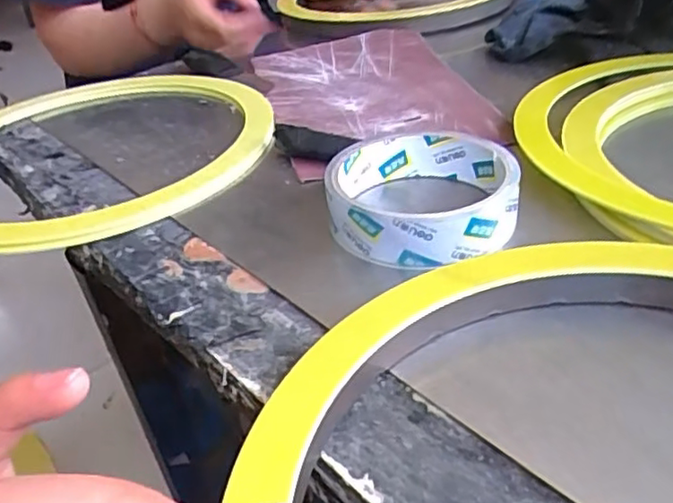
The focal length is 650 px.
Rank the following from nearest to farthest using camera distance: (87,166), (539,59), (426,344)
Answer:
(426,344)
(87,166)
(539,59)

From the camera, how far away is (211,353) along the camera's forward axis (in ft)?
0.81

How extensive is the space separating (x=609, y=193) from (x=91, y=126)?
33.1 centimetres

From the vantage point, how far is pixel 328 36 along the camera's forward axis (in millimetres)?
549

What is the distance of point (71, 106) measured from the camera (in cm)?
47.2

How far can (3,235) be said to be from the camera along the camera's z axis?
0.32m

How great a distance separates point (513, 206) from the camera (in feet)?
0.91

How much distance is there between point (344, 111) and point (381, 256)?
0.17 meters

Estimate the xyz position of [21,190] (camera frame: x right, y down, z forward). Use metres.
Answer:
(-0.184, -0.036, 0.384)

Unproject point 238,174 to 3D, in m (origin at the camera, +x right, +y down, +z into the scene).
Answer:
(-0.055, -0.043, 0.363)

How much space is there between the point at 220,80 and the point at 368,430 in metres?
0.34

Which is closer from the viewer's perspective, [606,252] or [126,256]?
[606,252]

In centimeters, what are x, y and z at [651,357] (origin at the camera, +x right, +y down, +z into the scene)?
(10.8, 3.7, 22.0)

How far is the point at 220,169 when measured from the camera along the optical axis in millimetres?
364

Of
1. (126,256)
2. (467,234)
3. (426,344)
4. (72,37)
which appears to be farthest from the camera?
(72,37)

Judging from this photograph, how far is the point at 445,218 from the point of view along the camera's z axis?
263 millimetres

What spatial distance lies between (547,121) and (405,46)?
0.606 ft

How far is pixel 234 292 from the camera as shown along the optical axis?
0.904ft

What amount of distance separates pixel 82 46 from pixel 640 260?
731 millimetres

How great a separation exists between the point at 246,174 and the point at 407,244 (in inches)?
5.14

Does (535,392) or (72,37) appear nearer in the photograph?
(535,392)

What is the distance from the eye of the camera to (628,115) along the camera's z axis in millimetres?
374

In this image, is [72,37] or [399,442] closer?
[399,442]
